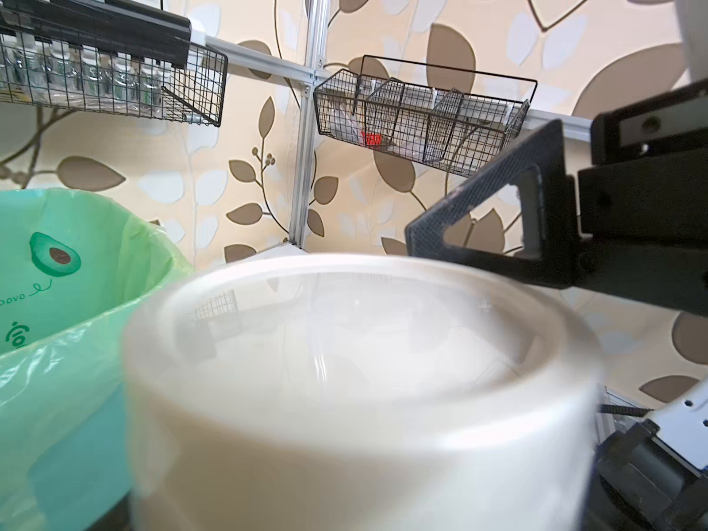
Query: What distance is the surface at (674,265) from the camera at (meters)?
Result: In this image, the depth of the surface at (674,265) is roughly 0.107 m.
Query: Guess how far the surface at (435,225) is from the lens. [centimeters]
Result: In camera coordinates, the surface at (435,225) has a depth of 12.5 cm.
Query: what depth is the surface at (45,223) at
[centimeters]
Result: The surface at (45,223) appears at a camera distance of 26.3 cm.
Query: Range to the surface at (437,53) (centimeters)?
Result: From the lens, the surface at (437,53) is about 58.5 cm away.
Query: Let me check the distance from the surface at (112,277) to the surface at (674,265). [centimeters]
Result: Taking depth into account, the surface at (112,277) and the surface at (674,265) are 38.5 cm apart.
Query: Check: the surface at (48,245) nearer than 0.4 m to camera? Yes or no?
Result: yes
